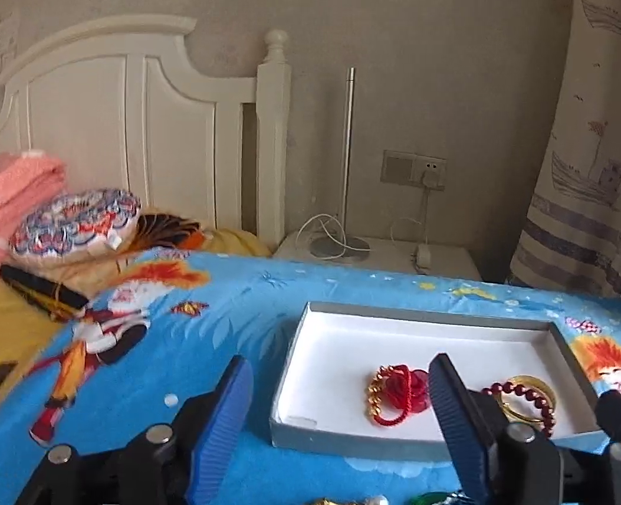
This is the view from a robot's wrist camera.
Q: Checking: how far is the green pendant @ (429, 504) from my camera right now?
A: That's 20.0 cm.
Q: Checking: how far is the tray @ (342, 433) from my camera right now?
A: That's 23.3 cm.
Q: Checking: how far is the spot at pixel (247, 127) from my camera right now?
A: That's 95.3 cm.
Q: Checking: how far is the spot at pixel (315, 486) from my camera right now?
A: That's 22.4 cm.
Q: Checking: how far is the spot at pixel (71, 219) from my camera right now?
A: That's 73.4 cm.
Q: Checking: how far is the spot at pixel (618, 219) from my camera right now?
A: That's 54.3 cm.
